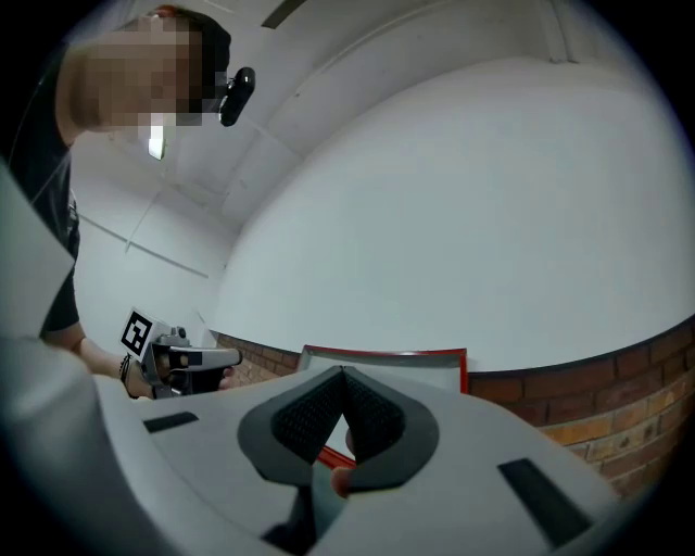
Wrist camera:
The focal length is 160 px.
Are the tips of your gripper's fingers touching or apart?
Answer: Touching, so it's closed
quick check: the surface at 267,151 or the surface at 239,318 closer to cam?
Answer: The surface at 239,318
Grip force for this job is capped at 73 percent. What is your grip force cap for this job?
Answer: My grip force is capped at 73 percent.
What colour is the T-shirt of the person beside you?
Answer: Black
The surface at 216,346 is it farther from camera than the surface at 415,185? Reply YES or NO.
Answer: YES
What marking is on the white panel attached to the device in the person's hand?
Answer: A black-and-white square marker
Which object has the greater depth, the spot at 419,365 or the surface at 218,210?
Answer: The surface at 218,210
